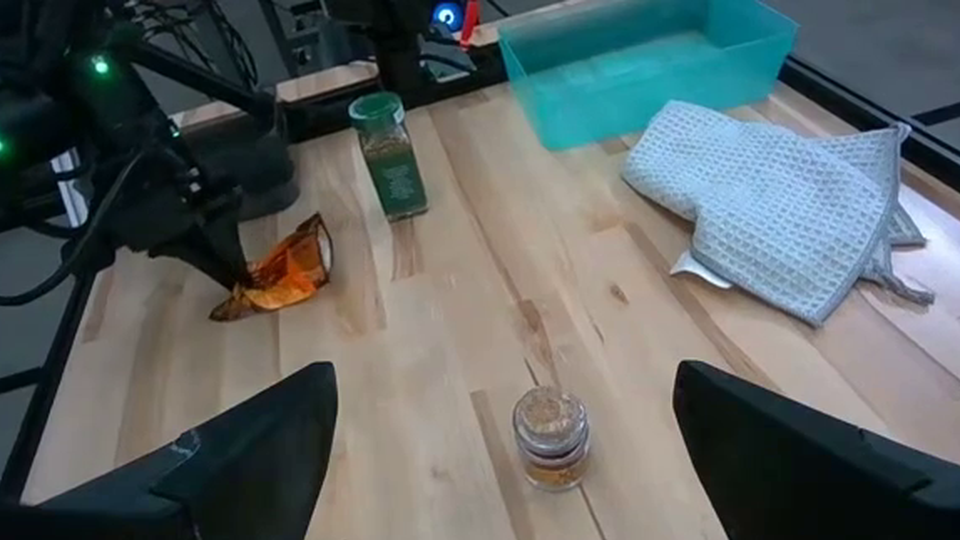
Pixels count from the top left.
How far forward along the gripper's pointing direction does the green-capped jar at pixel (375, 111) sit relative to the gripper's fingertips? Tell me briefly.
=> Around 0.375 meters forward.
Side offset from my fingertips to the green-capped jar at pixel (375, 111)? Tell me briefly.
=> About 0.089 meters left, I think.
Where does the tiny grey-lidded jar at pixel (549, 418) sit, left or right, with respect to the gripper? Tell me briefly.
=> The tiny grey-lidded jar at pixel (549, 418)? right.
End effector frame, image vertical: up or down toward the tiny grey-lidded jar at pixel (549, 418)? Tell me briefly.
=> Should be down.
What's the remaining forward stroke to the tiny grey-lidded jar at pixel (549, 418)? Tell me briefly.
=> About 0.146 meters.
